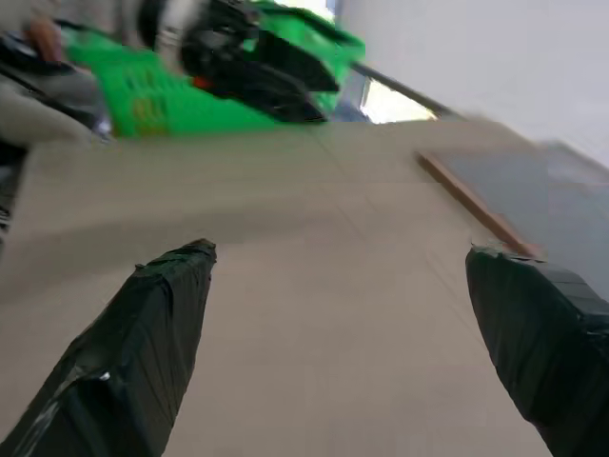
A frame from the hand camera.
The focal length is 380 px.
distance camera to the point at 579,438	0.061 metres
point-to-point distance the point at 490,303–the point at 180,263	0.073 metres
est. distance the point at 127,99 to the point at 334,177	0.266 metres
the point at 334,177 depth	0.419 metres
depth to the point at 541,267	0.076 metres
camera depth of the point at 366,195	0.397 metres
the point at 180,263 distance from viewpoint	0.083 metres
